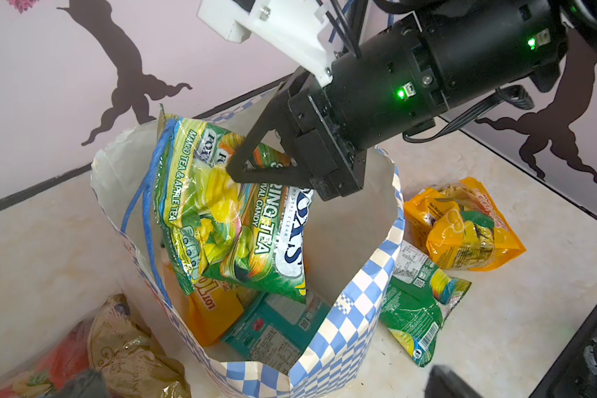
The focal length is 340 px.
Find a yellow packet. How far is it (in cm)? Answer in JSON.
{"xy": [465, 237], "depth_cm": 49.1}
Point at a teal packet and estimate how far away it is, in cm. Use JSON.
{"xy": [277, 327], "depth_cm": 45.5}
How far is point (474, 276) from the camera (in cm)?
54.0
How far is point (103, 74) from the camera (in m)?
0.629
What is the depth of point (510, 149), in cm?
75.3
